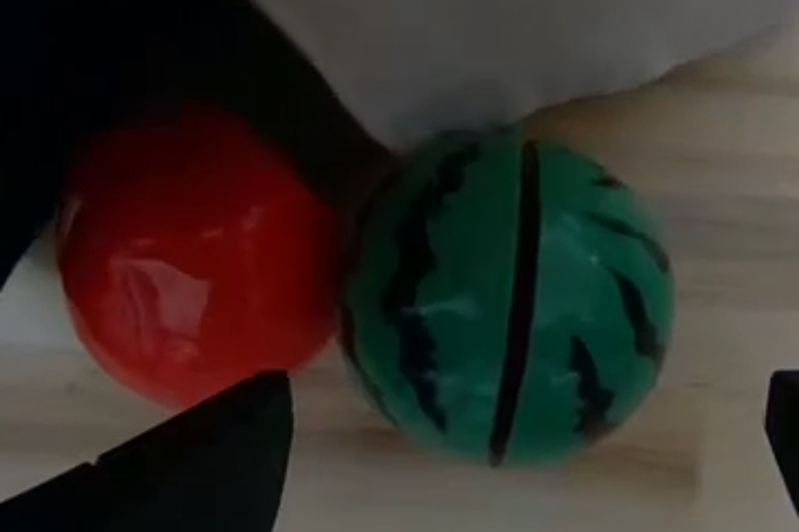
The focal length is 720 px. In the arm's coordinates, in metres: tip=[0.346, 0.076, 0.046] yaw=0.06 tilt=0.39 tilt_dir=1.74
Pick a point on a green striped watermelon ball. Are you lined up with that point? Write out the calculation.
Green striped watermelon ball: pixel (504, 299)
Where the gripper would land: (534, 412)
Offset right in the image ≈ -0.005 m
Offset up in the image ≈ 0.017 m
Image right, in the arm's axes = (cos(yaw), sin(yaw)) = (cos(0.06), sin(0.06)) = (0.998, 0.060)
Image up, in the arm's axes = (-sin(yaw), cos(yaw)) = (-0.060, 0.998)
Move = offset right × image right + offset up × image up = -0.005 × (0.998, 0.060) + 0.017 × (-0.060, 0.998) = (-0.006, 0.017) m
Target = tip + move = (0.346, 0.076) + (-0.006, 0.017) = (0.340, 0.093) m
Length of the move = √((-0.006)² + 0.017²) = 0.018 m
Lined up (within 0.02 m)? 0.018 < 0.02, so yes
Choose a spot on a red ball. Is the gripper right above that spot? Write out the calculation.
Red ball: pixel (188, 246)
Where the gripper would land: (534, 412)
Offset right in the image ≈ -0.055 m
Offset up in the image ≈ 0.026 m
Image right, in the arm's axes = (cos(yaw), sin(yaw)) = (cos(0.06), sin(0.06)) = (0.998, 0.060)
Image up, in the arm's axes = (-sin(yaw), cos(yaw)) = (-0.060, 0.998)
Move = offset right × image right + offset up × image up = -0.055 × (0.998, 0.060) + 0.026 × (-0.060, 0.998) = (-0.056, 0.023) m
Target = tip + move = (0.346, 0.076) + (-0.056, 0.023) = (0.290, 0.099) m
Length of the move = √((-0.056)² + 0.023²) = 0.061 m
Lined up (within 0.02 m)? 0.061 ≥ 0.02, so no
